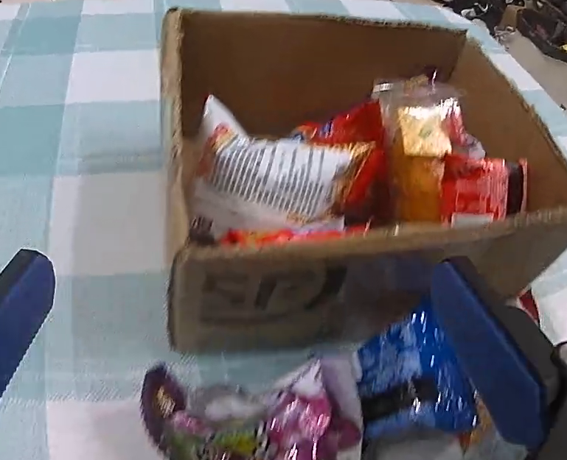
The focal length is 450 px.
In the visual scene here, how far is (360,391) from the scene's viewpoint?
0.763 feet

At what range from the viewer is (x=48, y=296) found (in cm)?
10.1

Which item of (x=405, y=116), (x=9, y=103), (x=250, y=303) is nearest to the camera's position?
(x=250, y=303)

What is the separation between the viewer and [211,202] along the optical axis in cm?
25.2

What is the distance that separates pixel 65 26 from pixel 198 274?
414mm

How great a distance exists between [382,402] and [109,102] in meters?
0.329

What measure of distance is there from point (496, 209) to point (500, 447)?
0.160m

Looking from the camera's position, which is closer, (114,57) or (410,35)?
(410,35)

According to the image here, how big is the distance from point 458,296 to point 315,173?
6.21 inches

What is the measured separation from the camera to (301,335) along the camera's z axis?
0.849 ft

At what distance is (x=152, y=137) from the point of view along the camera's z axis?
36.1 cm

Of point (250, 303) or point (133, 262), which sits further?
point (133, 262)

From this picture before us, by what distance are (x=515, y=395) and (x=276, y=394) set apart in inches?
5.43

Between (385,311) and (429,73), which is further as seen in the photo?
(429,73)

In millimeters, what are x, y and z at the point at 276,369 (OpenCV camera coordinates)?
(-3, 85, 268)

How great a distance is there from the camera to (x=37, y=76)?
377 millimetres

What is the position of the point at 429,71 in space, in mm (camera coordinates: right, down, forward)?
(117, -120, 329)

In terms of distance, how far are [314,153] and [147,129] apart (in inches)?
7.01

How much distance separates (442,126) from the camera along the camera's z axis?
0.275 meters

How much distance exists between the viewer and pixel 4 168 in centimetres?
30.9

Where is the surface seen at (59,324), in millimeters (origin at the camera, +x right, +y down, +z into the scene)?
(-134, 64, 252)

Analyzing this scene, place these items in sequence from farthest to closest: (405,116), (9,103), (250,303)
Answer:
(9,103), (405,116), (250,303)

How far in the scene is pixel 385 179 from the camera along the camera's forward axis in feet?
0.901
